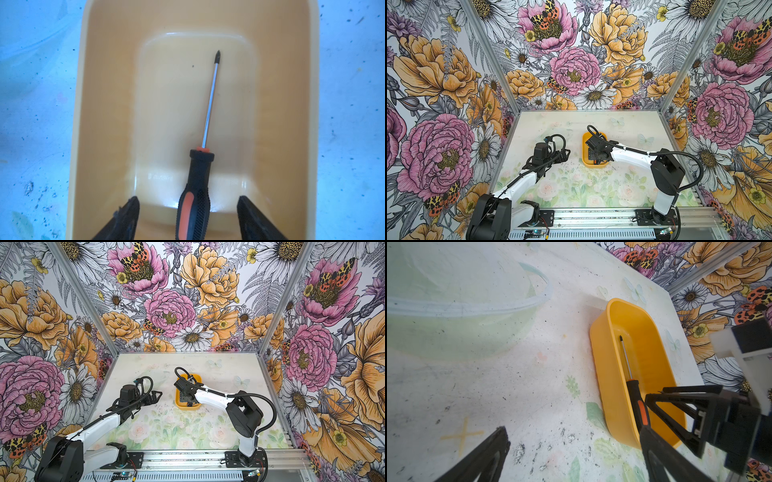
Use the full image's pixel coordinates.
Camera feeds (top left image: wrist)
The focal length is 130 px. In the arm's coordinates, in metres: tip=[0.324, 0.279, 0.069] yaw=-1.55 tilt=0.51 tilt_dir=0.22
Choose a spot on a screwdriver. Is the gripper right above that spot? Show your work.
Screwdriver: at (200, 177)
Going straight down, the gripper lands at: (194, 178)
Offset right in the picture ≈ 0.005 m
Offset up in the picture ≈ 0.002 m
Picture right, in the arm's axes = (cos(yaw), sin(yaw)) = (cos(-1.55), sin(-1.55)) = (0.021, -1.000)
Picture up, in the arm's axes = (-sin(yaw), cos(yaw)) = (1.000, 0.021)
Move = offset right × picture right + offset up × picture up = 0.005 × (0.021, -1.000) + 0.002 × (1.000, 0.021) = (0.002, -0.005) m
Target = tip + move = (0.324, 0.279) + (0.002, -0.005) = (0.326, 0.274) m
Length of the move = √(0.002² + (-0.005)²) = 0.005 m
Lined up (within 0.02 m)? 0.005 < 0.02, so yes
